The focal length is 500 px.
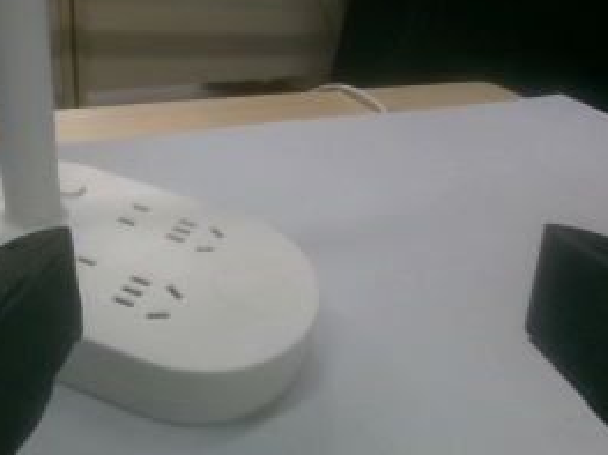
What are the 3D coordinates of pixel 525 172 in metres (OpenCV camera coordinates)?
(0.179, -0.046, 0.426)

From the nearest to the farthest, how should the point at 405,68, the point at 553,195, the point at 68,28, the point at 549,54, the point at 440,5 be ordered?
1. the point at 553,195
2. the point at 549,54
3. the point at 68,28
4. the point at 440,5
5. the point at 405,68

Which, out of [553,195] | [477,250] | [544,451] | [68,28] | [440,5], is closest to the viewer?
[544,451]

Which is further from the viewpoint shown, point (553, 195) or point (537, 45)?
point (537, 45)

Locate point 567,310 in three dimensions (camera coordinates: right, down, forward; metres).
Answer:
(0.042, 0.013, 0.086)

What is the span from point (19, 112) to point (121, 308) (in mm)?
81

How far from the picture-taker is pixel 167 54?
57.02 inches

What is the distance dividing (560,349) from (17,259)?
88mm

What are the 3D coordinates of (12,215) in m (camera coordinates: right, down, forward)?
(-0.121, -0.005, 0.197)

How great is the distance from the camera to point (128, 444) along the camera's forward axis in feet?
0.549

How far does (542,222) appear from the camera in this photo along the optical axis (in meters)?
0.360

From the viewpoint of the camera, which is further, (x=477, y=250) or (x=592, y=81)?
(x=592, y=81)

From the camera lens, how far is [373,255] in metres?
0.289

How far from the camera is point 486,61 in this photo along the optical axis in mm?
1252

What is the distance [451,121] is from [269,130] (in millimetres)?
196

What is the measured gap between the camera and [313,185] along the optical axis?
33.8 cm

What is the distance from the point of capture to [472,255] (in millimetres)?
310

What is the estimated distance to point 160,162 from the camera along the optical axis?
0.323 metres

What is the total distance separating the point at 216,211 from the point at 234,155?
4.67 inches

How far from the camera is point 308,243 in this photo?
0.284 m

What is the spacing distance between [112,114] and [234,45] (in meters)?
1.233

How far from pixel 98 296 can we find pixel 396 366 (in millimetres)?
129

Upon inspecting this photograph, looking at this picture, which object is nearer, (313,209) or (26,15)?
(26,15)
